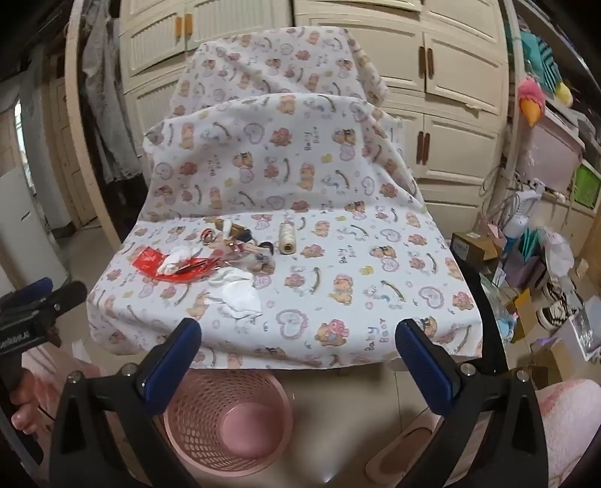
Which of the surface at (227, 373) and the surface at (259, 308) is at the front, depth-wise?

surface at (259, 308)

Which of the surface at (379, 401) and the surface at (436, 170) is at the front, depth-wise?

surface at (379, 401)

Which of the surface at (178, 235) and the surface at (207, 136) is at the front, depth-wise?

surface at (207, 136)

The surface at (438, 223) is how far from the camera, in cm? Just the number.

76.6

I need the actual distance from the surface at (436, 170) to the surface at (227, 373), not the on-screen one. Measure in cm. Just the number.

83.9

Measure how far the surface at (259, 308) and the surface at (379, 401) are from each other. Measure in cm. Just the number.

48.4

